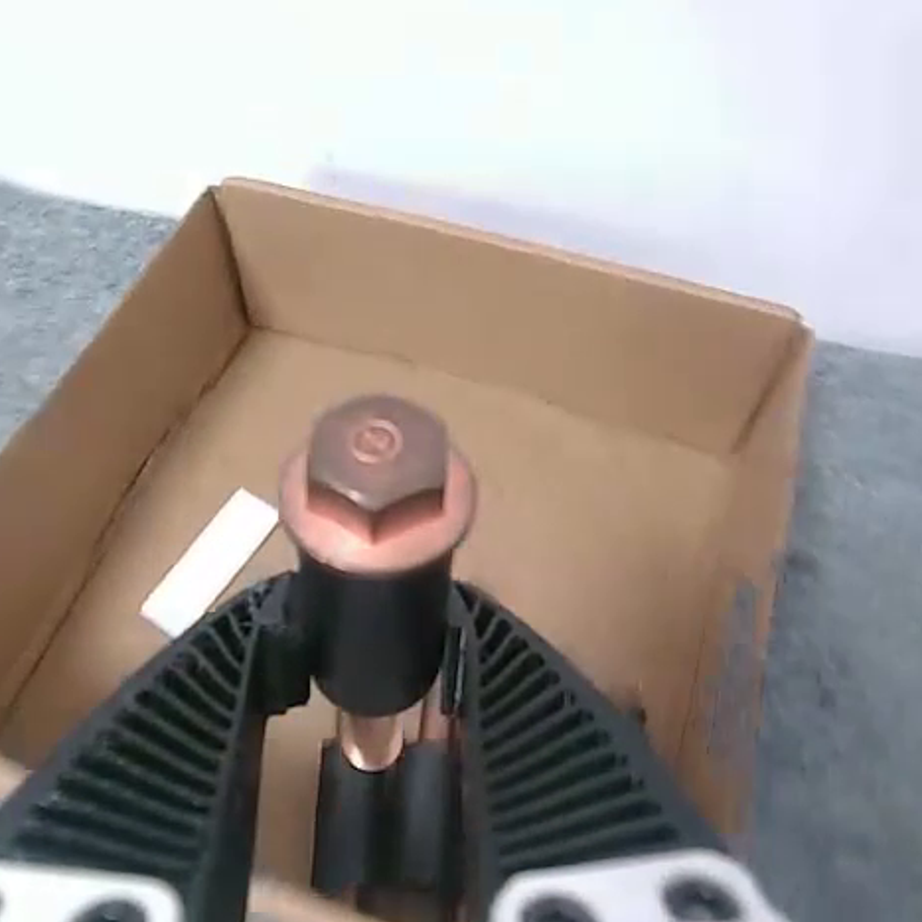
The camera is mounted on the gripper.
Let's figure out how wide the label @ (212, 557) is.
approx. 1.7 centimeters
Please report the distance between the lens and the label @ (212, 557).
approx. 28.2 centimeters
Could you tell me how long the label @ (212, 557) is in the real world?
approx. 5.1 centimeters
